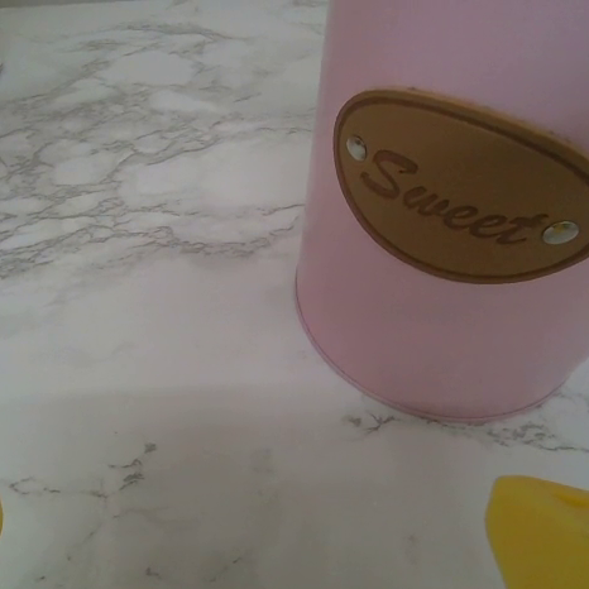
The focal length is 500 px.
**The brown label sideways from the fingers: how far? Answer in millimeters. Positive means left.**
-42

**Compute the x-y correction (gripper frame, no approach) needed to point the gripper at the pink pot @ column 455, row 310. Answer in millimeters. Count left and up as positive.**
[-50, 22]

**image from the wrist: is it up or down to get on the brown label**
up

